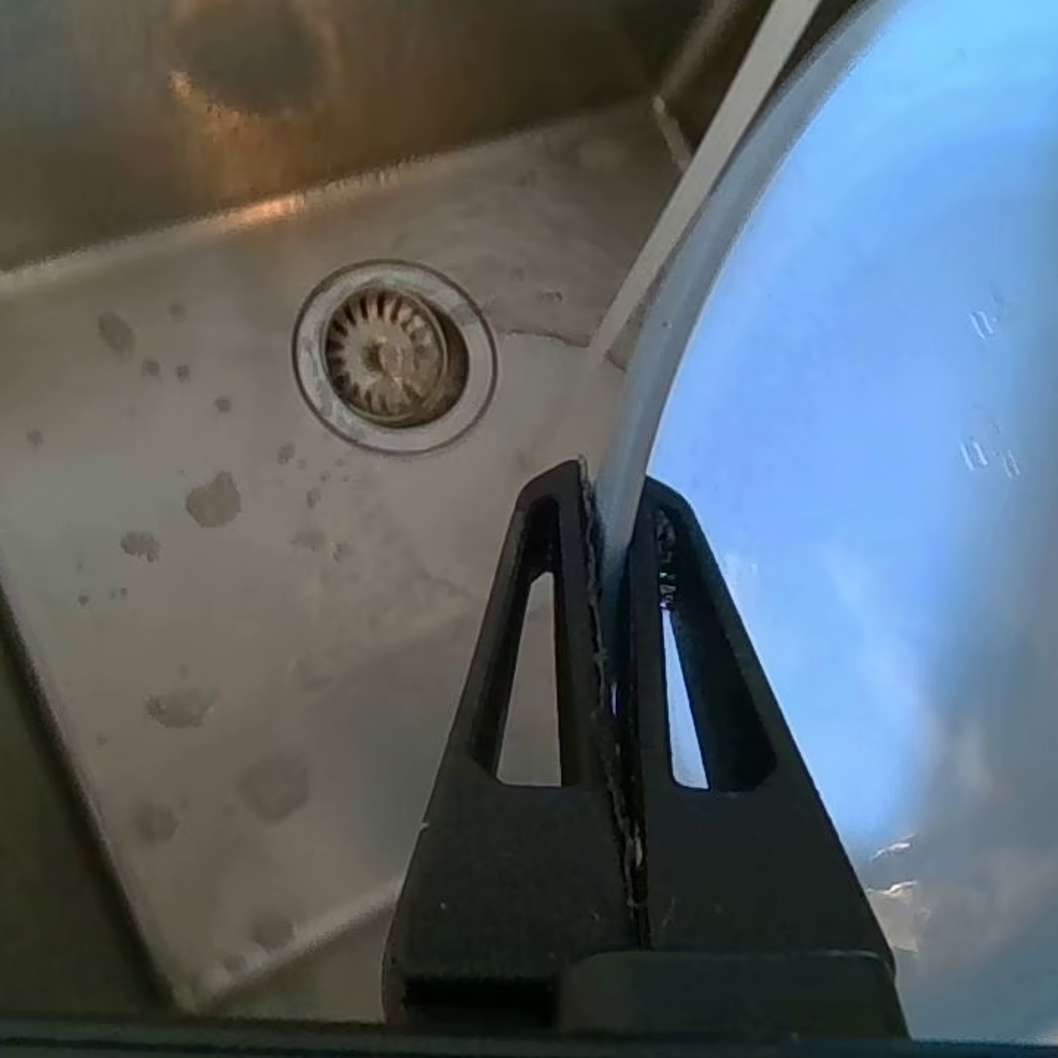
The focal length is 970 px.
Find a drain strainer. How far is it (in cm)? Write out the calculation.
Location: (394, 347)
Edge pixels: (294, 357), (492, 357)
Size in the image = 492 - 294 = 198 px
Physical size: about 11.8 cm
Depth = focal length * physical size / size in the image = 970 * 11.8 / 198 = 57.8 cm
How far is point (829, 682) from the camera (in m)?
0.178
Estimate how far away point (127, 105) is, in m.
0.439
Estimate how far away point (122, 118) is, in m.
0.444
